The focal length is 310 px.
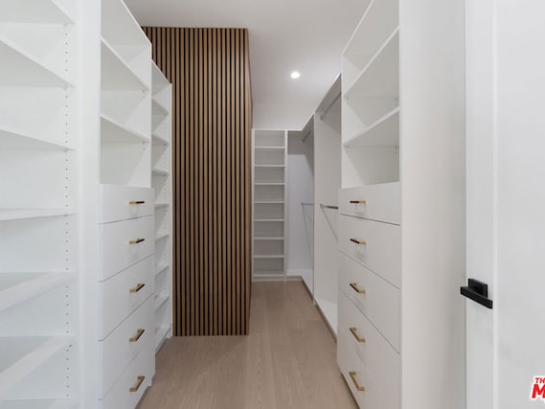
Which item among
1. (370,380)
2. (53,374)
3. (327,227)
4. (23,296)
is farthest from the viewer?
(327,227)

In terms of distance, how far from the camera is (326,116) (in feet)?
11.7

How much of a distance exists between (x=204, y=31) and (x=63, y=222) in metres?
2.23

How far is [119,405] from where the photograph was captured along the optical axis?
4.78ft

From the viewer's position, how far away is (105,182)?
6.80 ft

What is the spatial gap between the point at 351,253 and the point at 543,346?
1173 millimetres

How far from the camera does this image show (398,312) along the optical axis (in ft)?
4.07

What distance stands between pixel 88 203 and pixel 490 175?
4.67ft

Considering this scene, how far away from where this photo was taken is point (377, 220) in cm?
145

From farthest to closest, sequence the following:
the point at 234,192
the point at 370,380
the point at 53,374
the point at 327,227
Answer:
the point at 327,227
the point at 234,192
the point at 370,380
the point at 53,374

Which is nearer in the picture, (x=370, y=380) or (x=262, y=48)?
(x=370, y=380)

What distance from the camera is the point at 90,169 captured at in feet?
4.27

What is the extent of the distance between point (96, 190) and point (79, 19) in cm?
70

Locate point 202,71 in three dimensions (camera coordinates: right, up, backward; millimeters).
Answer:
(-625, 1188, -2743)

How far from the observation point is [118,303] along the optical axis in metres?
1.47

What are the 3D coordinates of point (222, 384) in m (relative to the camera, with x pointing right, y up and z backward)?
(-0.32, -1.15, -1.96)

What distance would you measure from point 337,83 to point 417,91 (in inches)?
62.1

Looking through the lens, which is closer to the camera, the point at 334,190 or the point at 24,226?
the point at 24,226

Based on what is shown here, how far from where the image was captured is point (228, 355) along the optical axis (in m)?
2.33

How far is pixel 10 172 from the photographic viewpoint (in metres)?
1.21

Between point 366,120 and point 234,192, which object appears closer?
point 366,120

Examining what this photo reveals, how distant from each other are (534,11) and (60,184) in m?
1.57

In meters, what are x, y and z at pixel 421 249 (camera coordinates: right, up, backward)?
(0.59, -0.18, -1.23)
